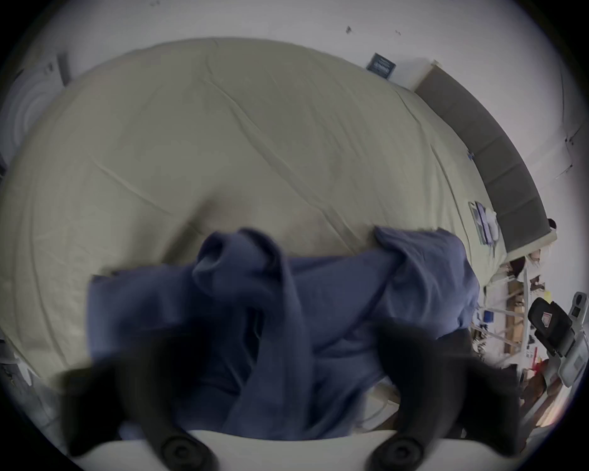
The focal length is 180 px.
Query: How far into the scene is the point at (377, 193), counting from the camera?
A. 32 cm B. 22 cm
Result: B. 22 cm
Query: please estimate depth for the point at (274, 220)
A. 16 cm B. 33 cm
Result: A. 16 cm
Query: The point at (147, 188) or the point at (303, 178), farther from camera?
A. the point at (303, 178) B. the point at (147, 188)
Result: A. the point at (303, 178)
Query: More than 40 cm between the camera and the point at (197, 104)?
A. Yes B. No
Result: B. No
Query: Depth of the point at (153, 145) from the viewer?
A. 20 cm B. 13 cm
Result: B. 13 cm
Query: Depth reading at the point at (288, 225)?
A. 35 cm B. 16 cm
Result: B. 16 cm
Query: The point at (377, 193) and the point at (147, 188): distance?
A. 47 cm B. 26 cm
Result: B. 26 cm
